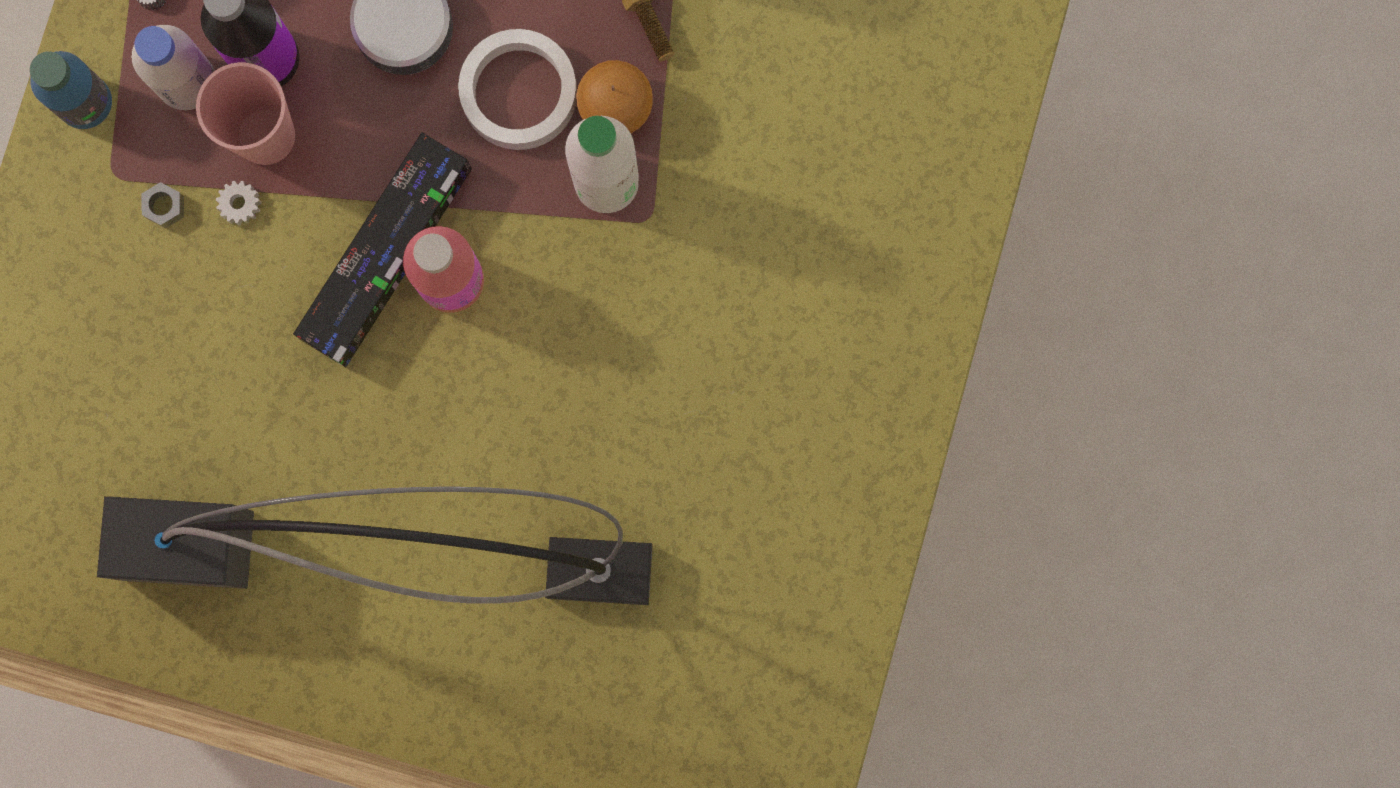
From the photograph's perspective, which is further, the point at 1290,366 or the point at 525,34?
the point at 1290,366

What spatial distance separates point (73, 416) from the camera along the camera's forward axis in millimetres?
1899

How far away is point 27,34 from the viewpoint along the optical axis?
2.706 metres

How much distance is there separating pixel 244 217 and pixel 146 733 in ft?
3.036

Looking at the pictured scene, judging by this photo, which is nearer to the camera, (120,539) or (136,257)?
(120,539)

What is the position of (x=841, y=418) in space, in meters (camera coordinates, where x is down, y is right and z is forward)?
(0.021, 0.120, 1.897)

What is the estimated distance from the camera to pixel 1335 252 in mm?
2671

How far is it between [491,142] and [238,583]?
1.413 ft

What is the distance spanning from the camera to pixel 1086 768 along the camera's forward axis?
2600 mm

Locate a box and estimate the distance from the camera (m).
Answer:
(382, 250), 1.876 m

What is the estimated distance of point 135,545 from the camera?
1.795 meters

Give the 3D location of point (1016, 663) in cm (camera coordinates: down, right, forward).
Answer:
(31.5, 37.0, 261.4)

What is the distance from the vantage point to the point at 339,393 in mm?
1901

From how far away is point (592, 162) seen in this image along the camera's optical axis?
177.4cm

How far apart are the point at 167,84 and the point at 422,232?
0.817ft

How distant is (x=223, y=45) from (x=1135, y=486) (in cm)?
128.7

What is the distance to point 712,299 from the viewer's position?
191.0cm
